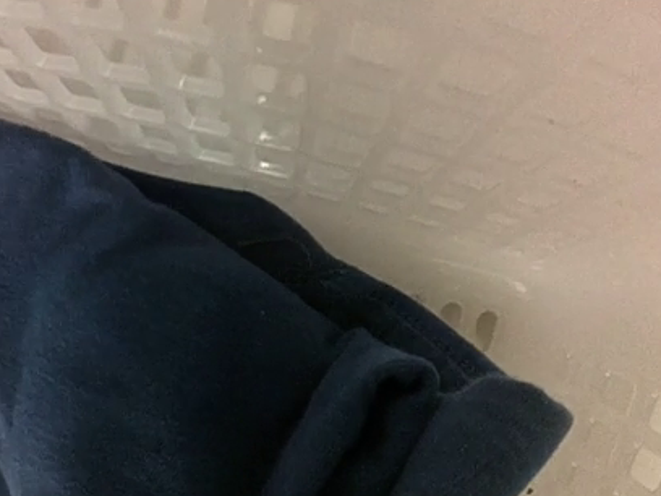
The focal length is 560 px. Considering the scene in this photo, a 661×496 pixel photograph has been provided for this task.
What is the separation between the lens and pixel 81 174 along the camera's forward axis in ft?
0.308

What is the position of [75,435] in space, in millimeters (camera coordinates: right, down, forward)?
(-43, 32, 83)

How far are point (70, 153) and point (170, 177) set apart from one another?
2.1cm

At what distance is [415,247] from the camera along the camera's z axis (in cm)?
12.0

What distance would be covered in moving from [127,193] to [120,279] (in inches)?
0.65

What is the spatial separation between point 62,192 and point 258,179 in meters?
0.036

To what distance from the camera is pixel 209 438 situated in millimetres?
88

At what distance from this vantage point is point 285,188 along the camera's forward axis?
10.3 cm

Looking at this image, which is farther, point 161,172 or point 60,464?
point 161,172

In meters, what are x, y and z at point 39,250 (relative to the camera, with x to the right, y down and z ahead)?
(-0.053, 0.000, 0.092)

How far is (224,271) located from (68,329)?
0.095 ft

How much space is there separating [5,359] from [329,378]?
6.0 centimetres

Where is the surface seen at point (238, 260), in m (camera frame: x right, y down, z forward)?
(-0.016, 0.002, 0.099)

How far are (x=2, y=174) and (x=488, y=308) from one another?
4.26 inches

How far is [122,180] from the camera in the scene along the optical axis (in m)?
0.097

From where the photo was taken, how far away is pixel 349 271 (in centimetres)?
10.7

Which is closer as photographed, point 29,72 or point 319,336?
point 29,72

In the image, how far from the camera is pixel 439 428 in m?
0.074

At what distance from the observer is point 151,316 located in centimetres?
8.9

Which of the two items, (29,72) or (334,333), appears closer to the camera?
(29,72)

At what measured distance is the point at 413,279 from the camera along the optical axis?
0.125 m
